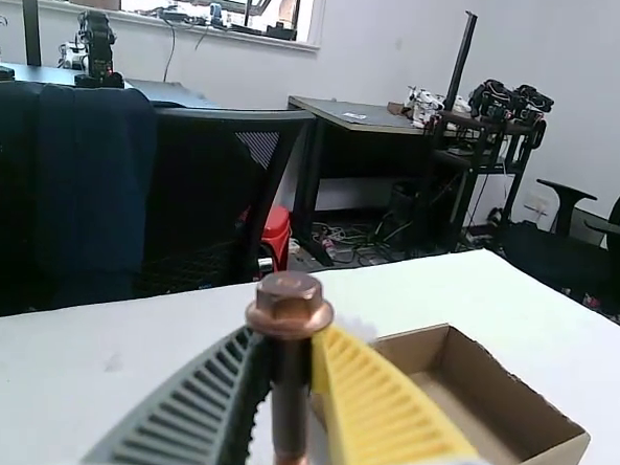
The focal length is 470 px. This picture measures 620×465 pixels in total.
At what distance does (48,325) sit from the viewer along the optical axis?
1.475 ft

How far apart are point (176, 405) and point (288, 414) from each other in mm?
39

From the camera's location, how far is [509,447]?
14.91 inches

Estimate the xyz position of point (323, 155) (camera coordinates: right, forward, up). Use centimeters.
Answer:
(6.8, 236.2, 38.6)

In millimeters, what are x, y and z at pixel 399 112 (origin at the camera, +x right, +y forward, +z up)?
(484, 2531, 644)

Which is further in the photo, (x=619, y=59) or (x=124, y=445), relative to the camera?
(x=619, y=59)

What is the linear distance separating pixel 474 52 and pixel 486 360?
2.819 metres

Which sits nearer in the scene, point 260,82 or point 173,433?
point 173,433

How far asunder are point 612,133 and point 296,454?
2593 millimetres

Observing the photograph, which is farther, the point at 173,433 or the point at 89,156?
the point at 89,156

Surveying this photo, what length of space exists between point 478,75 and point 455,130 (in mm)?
838

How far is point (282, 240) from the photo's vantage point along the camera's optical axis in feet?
4.781

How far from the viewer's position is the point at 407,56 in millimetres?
2616

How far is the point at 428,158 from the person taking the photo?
2.191 meters

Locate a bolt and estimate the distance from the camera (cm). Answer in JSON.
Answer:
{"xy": [289, 303], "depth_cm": 10.5}

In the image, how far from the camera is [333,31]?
7.898 feet

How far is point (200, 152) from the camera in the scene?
60.0 centimetres

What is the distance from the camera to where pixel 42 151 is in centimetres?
43.8
